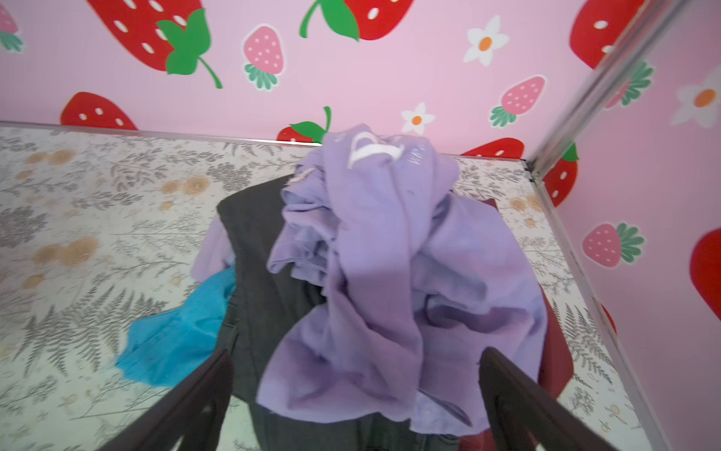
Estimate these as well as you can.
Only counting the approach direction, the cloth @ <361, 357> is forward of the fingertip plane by 54 mm.
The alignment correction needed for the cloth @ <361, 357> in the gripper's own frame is 5 mm to the right and 70 mm down.
